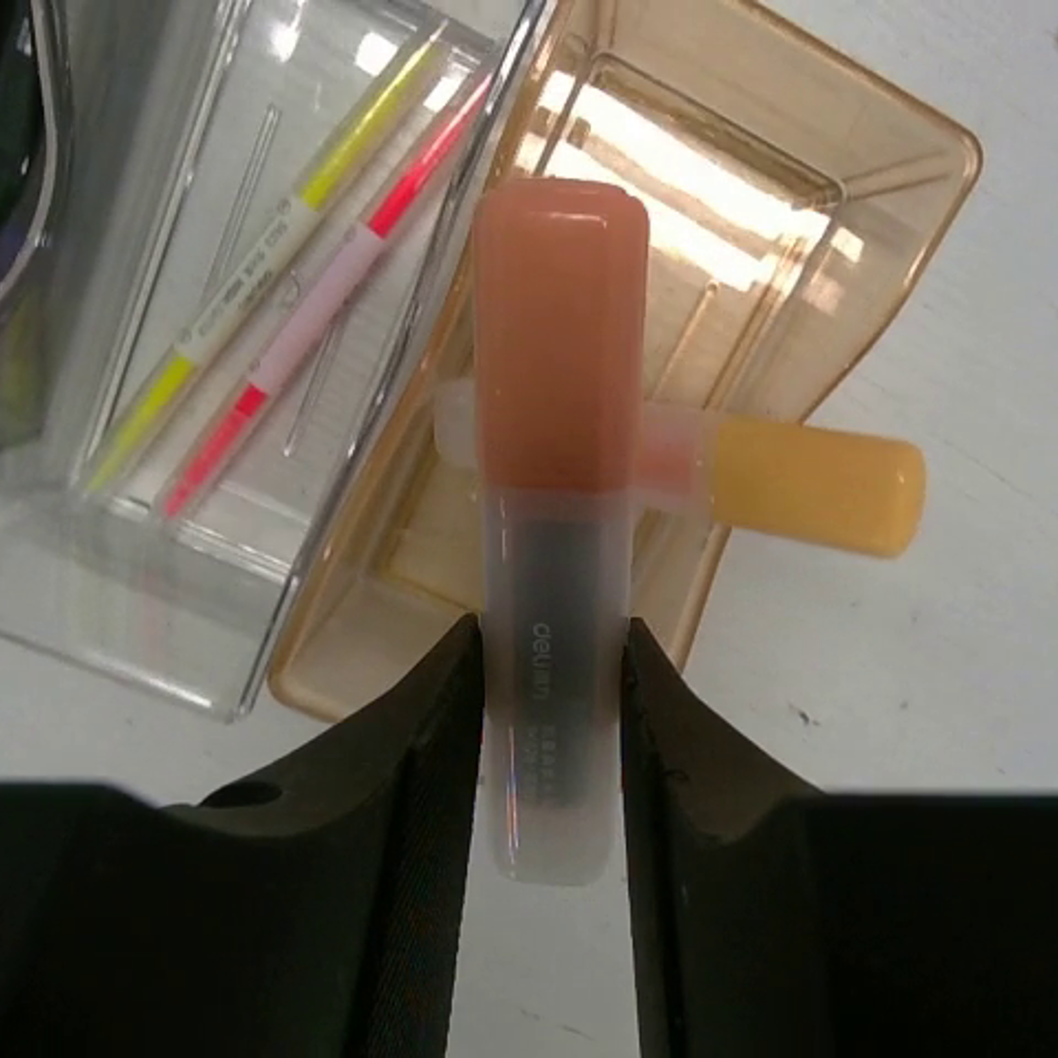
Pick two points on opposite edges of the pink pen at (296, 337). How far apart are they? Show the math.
Actual size ≈ 14.2 cm
Endpoints: (168, 516), (486, 75)
Size in pixels = sqrt((486 - 168)^2 + (516 - 75)^2) = 544 px
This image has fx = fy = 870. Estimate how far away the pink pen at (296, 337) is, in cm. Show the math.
Depth = focal length * actual size / size in pixels = 870 * 14.2 / 544 = 22.7 cm
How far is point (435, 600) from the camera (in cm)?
24.6
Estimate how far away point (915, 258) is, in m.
0.222
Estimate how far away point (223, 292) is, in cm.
21.7
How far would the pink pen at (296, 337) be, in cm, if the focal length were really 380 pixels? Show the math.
Depth = focal length * actual size / size in pixels = 380 * 14.2 / 544 = 9.9 cm
